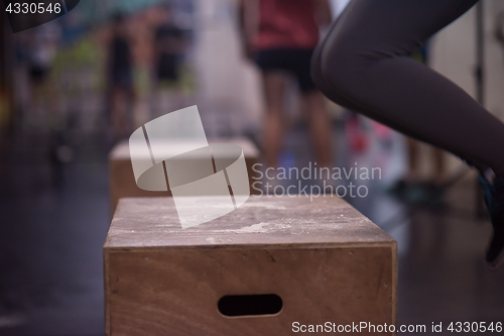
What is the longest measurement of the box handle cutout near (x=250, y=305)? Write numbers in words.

twelve centimetres

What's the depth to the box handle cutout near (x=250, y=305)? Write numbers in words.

one hundred fifty-five centimetres

